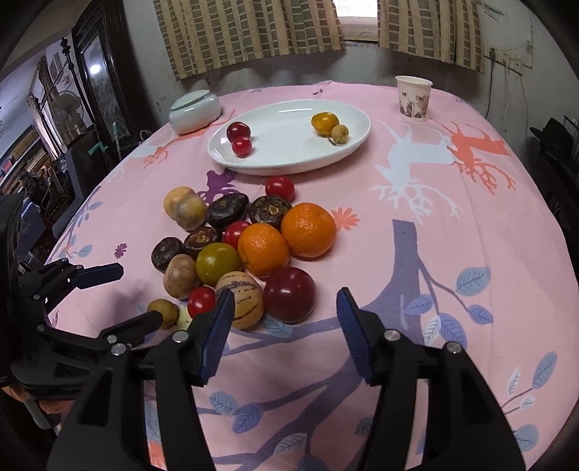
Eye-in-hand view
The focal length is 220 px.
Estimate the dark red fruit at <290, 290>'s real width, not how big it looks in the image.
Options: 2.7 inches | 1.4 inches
1.4 inches
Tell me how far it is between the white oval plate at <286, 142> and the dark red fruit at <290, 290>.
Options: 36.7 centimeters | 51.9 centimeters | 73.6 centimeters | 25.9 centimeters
25.9 centimeters
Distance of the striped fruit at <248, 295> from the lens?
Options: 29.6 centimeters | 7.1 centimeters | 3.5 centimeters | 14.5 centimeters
14.5 centimeters
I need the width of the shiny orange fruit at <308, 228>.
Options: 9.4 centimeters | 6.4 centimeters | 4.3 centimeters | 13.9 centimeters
4.3 centimeters
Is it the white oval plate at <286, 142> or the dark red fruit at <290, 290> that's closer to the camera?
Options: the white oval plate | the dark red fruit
the dark red fruit
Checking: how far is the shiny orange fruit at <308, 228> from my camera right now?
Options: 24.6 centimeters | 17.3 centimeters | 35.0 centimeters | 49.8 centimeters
17.3 centimeters
